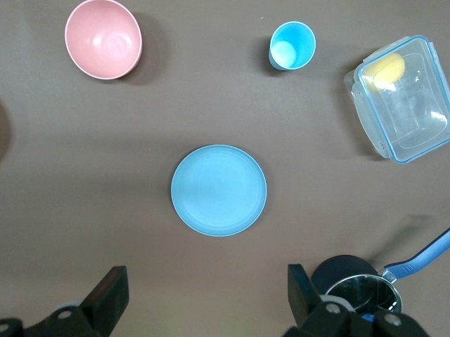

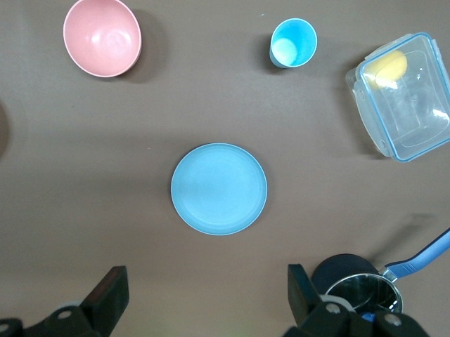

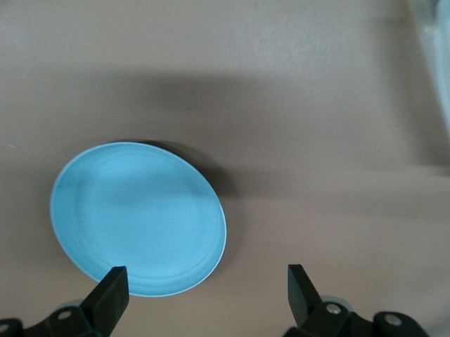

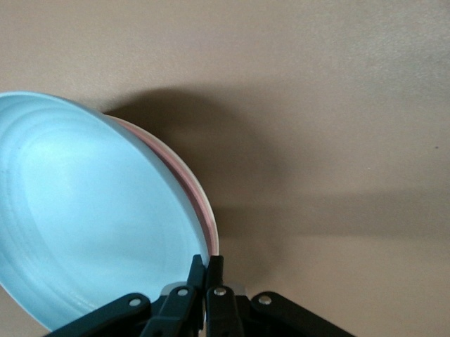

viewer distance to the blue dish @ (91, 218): 0.194 meters
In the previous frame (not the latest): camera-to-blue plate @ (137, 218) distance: 0.326 meters
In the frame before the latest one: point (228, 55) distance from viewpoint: 0.261 meters
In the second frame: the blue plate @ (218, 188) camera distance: 0.588 meters
